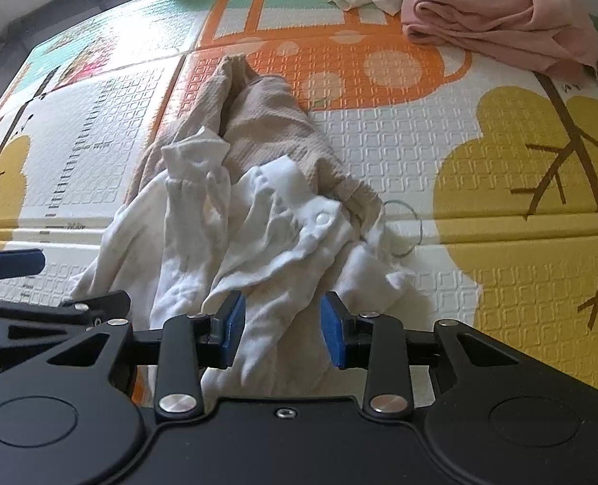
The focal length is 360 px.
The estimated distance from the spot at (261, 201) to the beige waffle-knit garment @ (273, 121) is ten centimetres.
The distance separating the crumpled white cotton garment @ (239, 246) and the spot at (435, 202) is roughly seventeen centimetres.
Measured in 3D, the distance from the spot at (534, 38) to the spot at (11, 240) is seventy centimetres.
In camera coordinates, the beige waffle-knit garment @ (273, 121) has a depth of thirty centimetres.
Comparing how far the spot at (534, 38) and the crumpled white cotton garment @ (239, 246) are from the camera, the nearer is the crumpled white cotton garment @ (239, 246).
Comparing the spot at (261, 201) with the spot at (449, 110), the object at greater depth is the spot at (449, 110).
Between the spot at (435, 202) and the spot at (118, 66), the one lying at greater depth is the spot at (118, 66).
